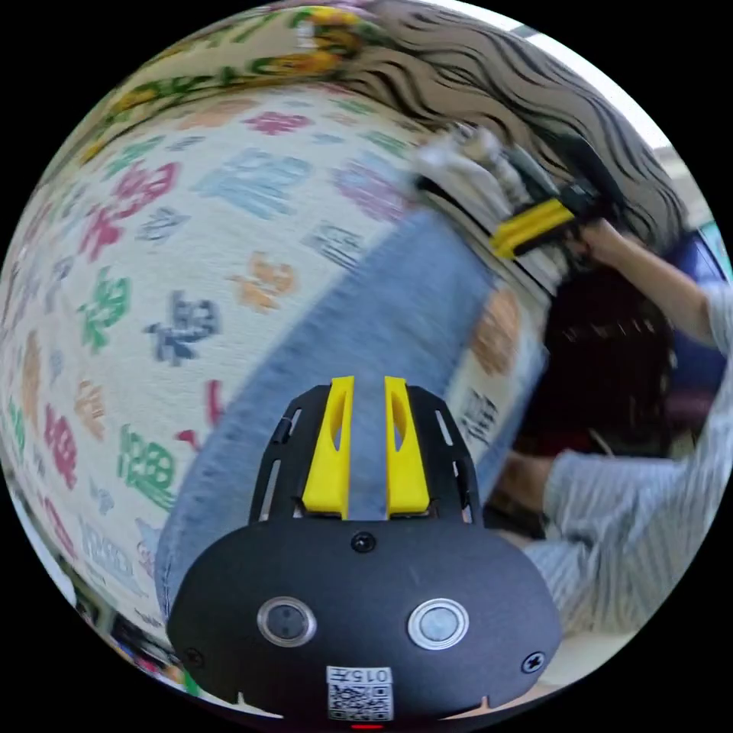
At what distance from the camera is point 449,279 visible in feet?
0.893

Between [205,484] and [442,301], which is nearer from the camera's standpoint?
[205,484]

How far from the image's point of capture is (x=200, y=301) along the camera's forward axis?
16.8cm

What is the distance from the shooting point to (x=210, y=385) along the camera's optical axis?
0.171 metres

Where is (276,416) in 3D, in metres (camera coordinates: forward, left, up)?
(0.192, 0.090, -0.041)

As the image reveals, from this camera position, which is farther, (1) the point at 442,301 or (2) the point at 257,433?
(1) the point at 442,301

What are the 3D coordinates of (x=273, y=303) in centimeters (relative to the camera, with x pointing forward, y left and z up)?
(19.5, 9.6, 7.0)

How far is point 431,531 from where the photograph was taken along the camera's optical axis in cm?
4.7

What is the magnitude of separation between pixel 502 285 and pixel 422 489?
15.21 inches

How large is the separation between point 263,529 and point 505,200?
37.7 cm

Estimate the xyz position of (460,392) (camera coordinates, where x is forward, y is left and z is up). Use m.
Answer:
(0.271, -0.120, -0.025)

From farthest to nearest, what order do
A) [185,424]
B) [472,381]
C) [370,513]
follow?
[472,381] > [370,513] > [185,424]

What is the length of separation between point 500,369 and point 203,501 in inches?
16.86

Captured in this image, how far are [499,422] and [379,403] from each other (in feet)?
0.706

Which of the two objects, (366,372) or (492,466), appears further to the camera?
(492,466)

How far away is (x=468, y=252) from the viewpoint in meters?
0.292

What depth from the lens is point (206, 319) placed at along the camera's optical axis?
17.0 centimetres

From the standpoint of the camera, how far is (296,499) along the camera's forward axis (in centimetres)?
6.1

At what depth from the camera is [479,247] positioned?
0.291 metres

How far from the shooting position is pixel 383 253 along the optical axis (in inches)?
9.41

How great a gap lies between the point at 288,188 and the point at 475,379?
14.22 inches

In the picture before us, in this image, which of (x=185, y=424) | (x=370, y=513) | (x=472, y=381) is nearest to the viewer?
(x=185, y=424)

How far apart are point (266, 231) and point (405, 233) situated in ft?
0.582
